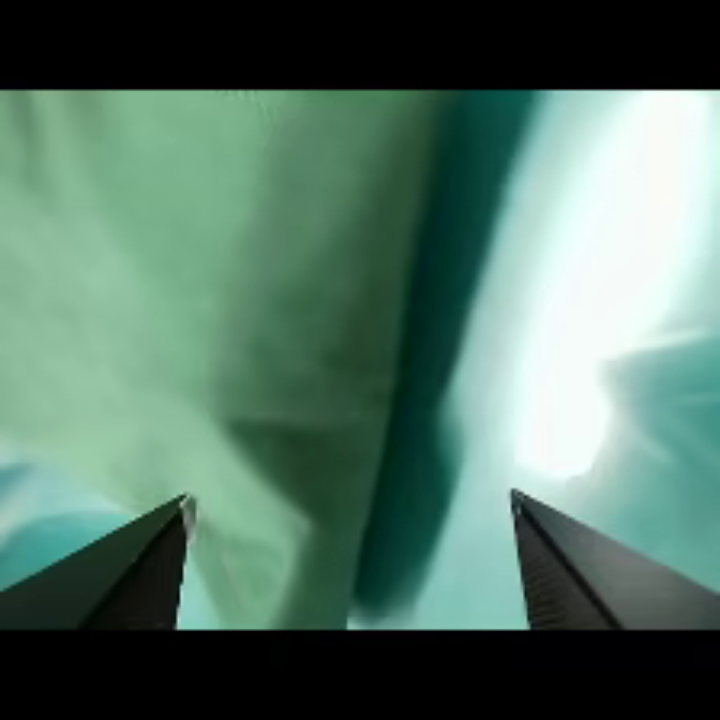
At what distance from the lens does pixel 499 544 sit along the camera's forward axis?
20.9cm

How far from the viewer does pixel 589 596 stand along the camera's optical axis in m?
0.12

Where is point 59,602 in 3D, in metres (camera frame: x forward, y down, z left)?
(0.114, 0.031, 0.039)

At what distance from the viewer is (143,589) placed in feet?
0.45

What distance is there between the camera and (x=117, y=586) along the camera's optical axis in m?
0.13

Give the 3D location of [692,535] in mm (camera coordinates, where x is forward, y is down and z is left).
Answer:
(173, 32, -89)

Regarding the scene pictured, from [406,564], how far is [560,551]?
0.10m

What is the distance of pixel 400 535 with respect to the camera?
0.740 feet

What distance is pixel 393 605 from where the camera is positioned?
23.8 cm

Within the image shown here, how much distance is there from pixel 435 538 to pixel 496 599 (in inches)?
0.96

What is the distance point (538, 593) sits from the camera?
0.15 meters

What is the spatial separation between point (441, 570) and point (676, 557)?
0.07 metres

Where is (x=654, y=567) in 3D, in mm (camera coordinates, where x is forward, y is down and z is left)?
(123, 28, -57)

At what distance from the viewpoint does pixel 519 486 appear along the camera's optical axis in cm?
19.8

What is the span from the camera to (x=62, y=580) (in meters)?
0.12
